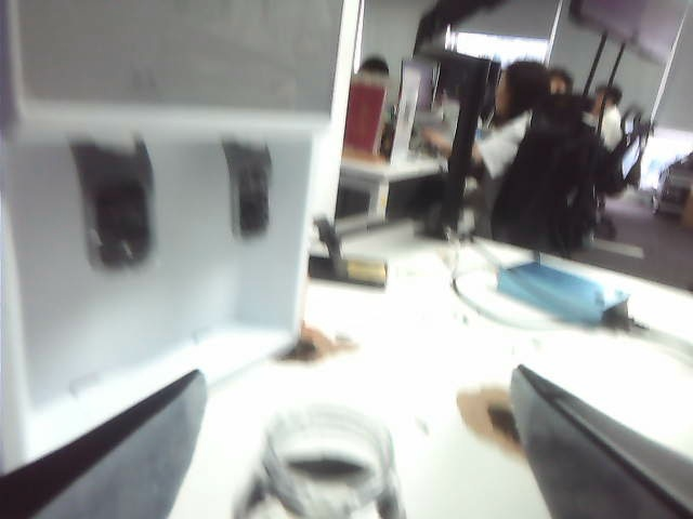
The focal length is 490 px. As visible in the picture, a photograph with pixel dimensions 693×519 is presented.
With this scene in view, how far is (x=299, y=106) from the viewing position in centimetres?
37.1

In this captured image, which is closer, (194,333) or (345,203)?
(194,333)

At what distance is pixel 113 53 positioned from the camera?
249 mm

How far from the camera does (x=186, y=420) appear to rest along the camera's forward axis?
0.306 ft

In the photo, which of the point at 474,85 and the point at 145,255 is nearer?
the point at 145,255

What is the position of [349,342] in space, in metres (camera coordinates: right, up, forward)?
(-0.007, -0.087, 0.524)

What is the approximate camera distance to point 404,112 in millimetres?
1621

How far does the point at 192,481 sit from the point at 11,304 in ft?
0.543

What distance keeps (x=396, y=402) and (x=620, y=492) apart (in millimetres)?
385

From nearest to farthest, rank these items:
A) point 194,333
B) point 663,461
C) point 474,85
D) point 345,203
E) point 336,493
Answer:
point 663,461 → point 336,493 → point 194,333 → point 474,85 → point 345,203

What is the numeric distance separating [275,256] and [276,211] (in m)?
0.042

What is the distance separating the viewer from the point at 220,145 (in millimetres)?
374

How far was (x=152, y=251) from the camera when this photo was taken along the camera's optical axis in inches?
13.69

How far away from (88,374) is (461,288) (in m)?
0.475

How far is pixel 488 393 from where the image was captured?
0.458 meters

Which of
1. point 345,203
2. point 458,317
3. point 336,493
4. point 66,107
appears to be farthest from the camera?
point 345,203

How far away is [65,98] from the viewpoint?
235mm

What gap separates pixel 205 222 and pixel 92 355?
0.404 feet

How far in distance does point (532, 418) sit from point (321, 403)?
0.362 m

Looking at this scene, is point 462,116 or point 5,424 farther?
point 462,116

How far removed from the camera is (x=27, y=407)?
12.34 inches

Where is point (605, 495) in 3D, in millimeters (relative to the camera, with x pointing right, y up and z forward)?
(32, -30, 64)

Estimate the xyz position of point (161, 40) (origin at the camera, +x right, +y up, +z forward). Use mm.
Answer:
(-105, 120, 268)
